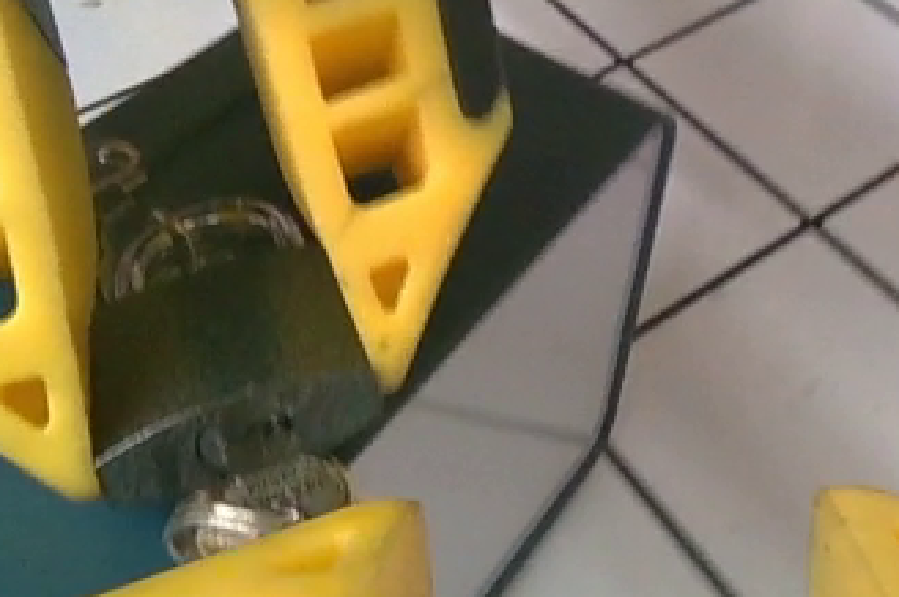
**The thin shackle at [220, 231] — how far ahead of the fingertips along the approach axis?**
5.9 cm.

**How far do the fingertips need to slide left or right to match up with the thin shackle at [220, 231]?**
5.2 cm to the left or so.

